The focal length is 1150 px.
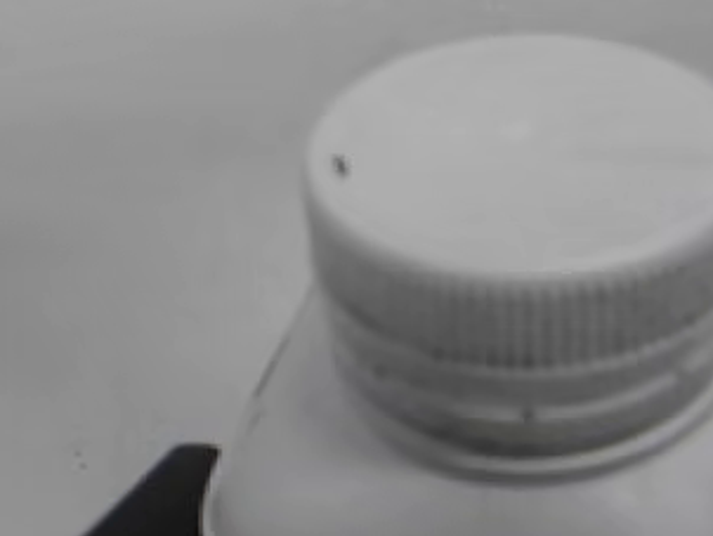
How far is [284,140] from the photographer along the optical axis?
31.5 centimetres

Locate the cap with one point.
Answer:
(530, 171)

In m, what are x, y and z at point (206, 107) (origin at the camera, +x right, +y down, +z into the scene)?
(-0.042, -0.045, 0.331)

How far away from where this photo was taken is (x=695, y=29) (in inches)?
13.57

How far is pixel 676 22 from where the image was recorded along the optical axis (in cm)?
34.9

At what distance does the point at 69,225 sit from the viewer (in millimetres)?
294

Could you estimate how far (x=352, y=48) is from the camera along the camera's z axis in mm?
351

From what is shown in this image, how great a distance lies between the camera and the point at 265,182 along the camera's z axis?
0.30m

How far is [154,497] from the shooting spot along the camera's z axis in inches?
4.31

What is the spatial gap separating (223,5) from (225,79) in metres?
0.04

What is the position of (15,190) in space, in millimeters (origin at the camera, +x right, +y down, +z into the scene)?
(-85, -20, 306)

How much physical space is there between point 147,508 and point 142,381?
0.15 m

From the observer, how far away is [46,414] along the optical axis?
247mm
